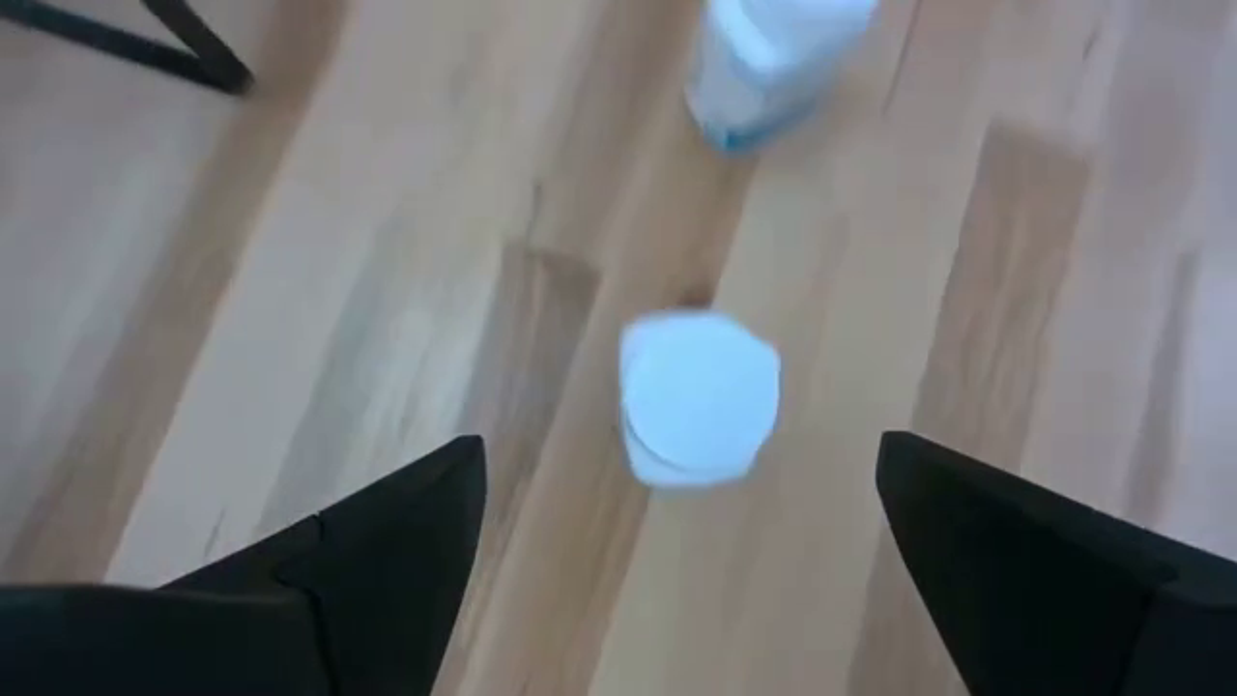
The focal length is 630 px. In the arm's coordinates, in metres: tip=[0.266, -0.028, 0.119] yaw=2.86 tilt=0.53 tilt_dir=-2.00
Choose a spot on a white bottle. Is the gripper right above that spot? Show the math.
White bottle: at (776, 41)
Spot straight below the gripper: (650, 463)
Offset right in the picture: about 0.039 m
Offset up in the picture: about 0.123 m
Picture right, in the arm's axes = (cos(yaw), sin(yaw)) = (cos(2.86), sin(2.86)) = (-0.961, 0.278)
Picture up, in the arm's axes = (-sin(yaw), cos(yaw)) = (-0.278, -0.961)
Move = offset right * picture right + offset up * picture up = 0.039 * (-0.961, 0.278) + 0.123 * (-0.278, -0.961) = (-0.072, -0.107) m
Target = tip + move = (0.266, -0.028) + (-0.072, -0.107) = (0.194, -0.135) m
Distance to move = sqrt((-0.072)^2 + (-0.107)^2) = 0.129 m
Lined up (within 0.02 m)? 0.129 >= 0.02, so no
